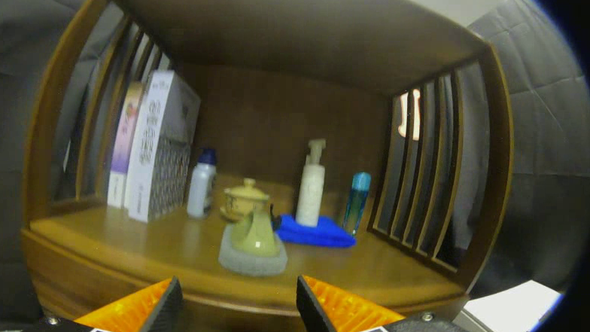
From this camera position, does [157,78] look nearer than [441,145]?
Yes

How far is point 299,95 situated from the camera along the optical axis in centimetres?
54.8

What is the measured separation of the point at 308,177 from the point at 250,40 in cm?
30.9

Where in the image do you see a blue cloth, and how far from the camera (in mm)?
(316, 233), 389 mm

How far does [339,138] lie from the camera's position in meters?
0.561

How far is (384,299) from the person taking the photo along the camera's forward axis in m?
0.211

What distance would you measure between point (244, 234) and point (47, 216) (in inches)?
9.88

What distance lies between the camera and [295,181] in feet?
1.789

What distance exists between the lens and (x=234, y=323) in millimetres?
161

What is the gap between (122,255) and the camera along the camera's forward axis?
0.603 ft

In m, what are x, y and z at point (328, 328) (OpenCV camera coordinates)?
(0.020, 0.078, 0.084)

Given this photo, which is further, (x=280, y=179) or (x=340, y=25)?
(x=280, y=179)

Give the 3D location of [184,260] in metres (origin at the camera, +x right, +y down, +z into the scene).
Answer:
(-0.110, 0.113, 0.218)

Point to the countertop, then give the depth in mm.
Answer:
(111,235), 218 mm

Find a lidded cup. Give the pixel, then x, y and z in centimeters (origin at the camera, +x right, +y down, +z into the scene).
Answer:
[245, 199], at (-8.1, 6.4, 40.3)

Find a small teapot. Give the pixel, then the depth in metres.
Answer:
[255,233], 0.248 metres

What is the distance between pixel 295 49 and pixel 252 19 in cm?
11.4

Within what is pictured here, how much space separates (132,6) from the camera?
0.235 metres

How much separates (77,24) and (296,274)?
427 mm

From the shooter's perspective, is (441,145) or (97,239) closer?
(97,239)

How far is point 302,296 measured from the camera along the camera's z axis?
0.128 m
